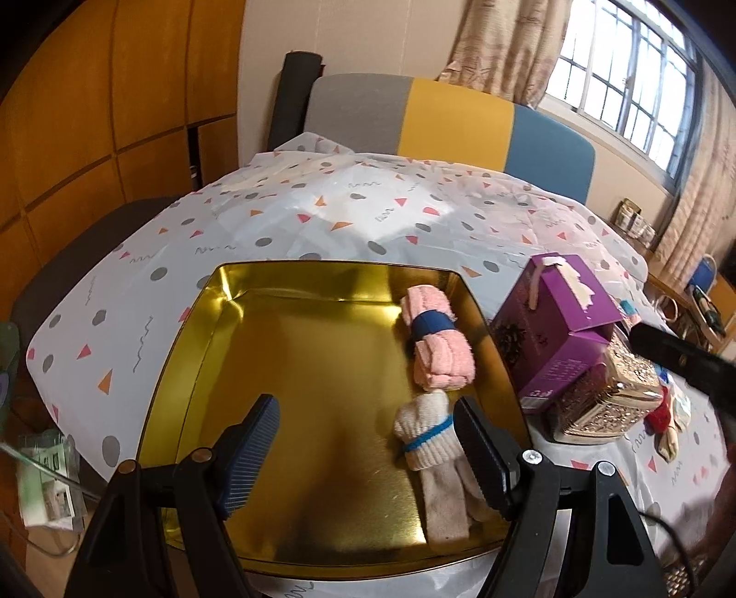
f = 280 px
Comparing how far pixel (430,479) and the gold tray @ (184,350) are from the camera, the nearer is pixel (430,479).
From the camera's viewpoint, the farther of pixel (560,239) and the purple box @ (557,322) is pixel (560,239).
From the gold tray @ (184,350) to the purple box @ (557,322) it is 318 millimeters.
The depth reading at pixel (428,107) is 774 millimeters.
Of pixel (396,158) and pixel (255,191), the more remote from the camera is pixel (396,158).
